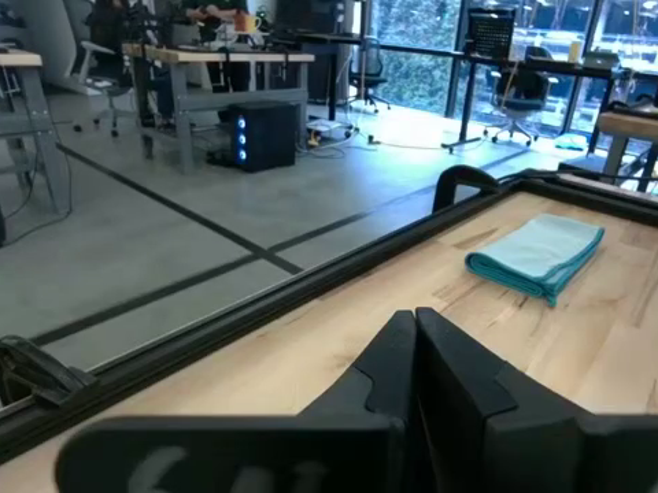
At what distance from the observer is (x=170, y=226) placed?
253.9 centimetres

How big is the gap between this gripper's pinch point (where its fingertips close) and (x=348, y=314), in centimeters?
29.3

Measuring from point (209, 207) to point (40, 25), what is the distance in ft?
10.394

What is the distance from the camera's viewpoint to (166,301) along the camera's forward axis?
6.114ft

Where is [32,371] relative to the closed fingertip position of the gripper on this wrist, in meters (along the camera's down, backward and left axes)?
(0.056, -0.178, 0.200)

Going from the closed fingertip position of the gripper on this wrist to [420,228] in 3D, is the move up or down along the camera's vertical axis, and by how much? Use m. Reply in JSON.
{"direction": "up", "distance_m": 0.043}

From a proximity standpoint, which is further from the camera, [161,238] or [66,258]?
[161,238]

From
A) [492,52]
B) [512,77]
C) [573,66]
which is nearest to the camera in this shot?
[573,66]

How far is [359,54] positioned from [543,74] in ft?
6.543

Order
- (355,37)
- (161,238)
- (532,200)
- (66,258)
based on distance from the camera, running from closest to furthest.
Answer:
(532,200) < (66,258) < (161,238) < (355,37)

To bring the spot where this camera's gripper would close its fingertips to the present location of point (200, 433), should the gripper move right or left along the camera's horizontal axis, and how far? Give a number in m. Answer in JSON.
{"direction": "left", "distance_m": 0.031}

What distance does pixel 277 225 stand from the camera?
2610 millimetres

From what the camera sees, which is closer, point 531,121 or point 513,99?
point 513,99

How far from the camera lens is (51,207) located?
2.721 meters

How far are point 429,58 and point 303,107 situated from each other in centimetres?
192.7

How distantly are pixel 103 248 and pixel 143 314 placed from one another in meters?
0.667

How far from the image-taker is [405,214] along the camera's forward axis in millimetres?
2847

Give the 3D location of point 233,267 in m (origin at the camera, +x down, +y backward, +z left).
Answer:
(0.101, -2.139, 0.441)

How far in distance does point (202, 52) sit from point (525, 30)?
2.929 metres

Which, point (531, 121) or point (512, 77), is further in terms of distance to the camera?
point (531, 121)

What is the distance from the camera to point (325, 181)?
3353mm

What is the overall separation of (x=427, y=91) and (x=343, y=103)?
37.91 inches

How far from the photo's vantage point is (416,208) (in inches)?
115.50

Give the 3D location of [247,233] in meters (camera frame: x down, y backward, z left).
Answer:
(-0.071, -2.498, 0.440)

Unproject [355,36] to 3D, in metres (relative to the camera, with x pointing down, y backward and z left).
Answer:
(-2.116, -4.465, -0.278)

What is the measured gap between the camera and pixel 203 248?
2.308 m

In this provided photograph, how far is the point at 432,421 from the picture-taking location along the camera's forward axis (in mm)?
87
